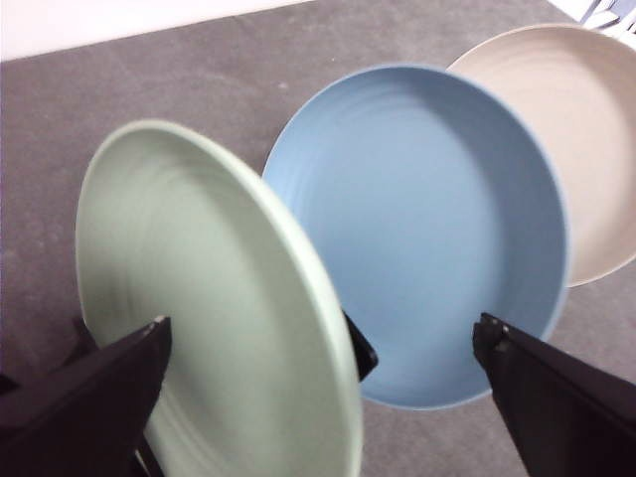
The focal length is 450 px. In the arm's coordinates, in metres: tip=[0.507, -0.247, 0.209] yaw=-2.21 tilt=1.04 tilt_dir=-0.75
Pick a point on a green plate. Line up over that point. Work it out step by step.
Green plate: at (200, 299)
Where the gripper would land: (308, 372)
Offset right in the picture: about -0.046 m
Offset up in the picture: about 0.048 m
Picture right, in the arm's axes = (cos(yaw), sin(yaw)) = (cos(-2.21), sin(-2.21)) = (-0.597, -0.803)
Picture up, in the arm's axes = (-sin(yaw), cos(yaw)) = (0.803, -0.597)
Move = offset right * picture right + offset up * picture up = -0.046 * (-0.597, -0.803) + 0.048 * (0.803, -0.597) = (0.066, 0.008) m
Target = tip + move = (0.507, -0.247) + (0.066, 0.008) = (0.573, -0.239) m
Length of the move = sqrt(0.066^2 + 0.008^2) = 0.066 m
Lined up before moving (within 0.02 m)? 0.066 >= 0.02, so no
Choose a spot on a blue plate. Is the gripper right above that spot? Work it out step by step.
Blue plate: at (437, 229)
Where the gripper would land: (308, 372)
Offset right in the picture: about 0.081 m
Offset up in the picture: about 0.110 m
Picture right, in the arm's axes = (cos(yaw), sin(yaw)) = (cos(-2.21), sin(-2.21)) = (-0.597, -0.803)
Picture up, in the arm's axes = (-sin(yaw), cos(yaw)) = (0.803, -0.597)
Move = offset right * picture right + offset up * picture up = 0.081 * (-0.597, -0.803) + 0.110 * (0.803, -0.597) = (0.040, -0.131) m
Target = tip + move = (0.507, -0.247) + (0.040, -0.131) = (0.547, -0.378) m
Length of the move = sqrt(0.040^2 + (-0.131)^2) = 0.137 m
Lined up (within 0.02 m)? 0.137 >= 0.02, so no
